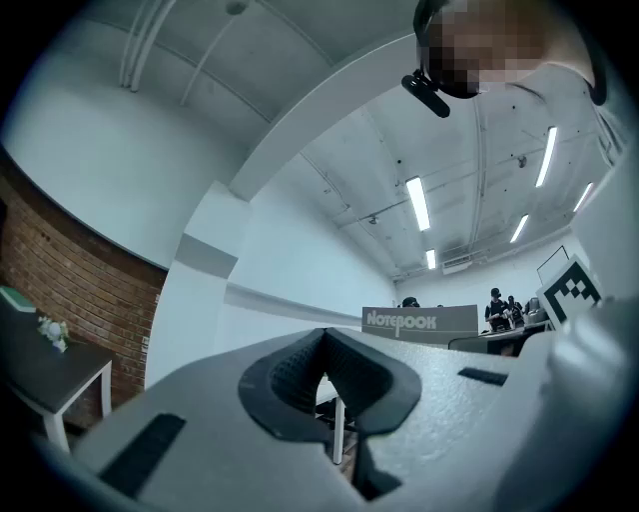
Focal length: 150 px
How much distance separates the camera from the spot at <193, 325>? Answer in m. A rough figure will do.
Answer: ~0.8 metres
Identify whichever of the spot at <357, 274> and the spot at <272, 125> lies farther from the camera.
Answer: the spot at <357, 274>
Depth estimate for the spot at <328, 174>, please. Answer in m. A rough figure will do.
Answer: ~2.2 metres
Which is closest to the camera between the spot at <240, 129> and the spot at <229, 279>?
Answer: the spot at <229, 279>
For this image, determine the depth of the spot at <411, 274>. Answer in m. A rough figure will do.
Answer: ~5.1 metres
If you measured straight from the spot at <328, 174> to the spot at <411, 274> with a ruler, what would you get? Answer in m. A rough figure will do.
Answer: ~4.8 metres
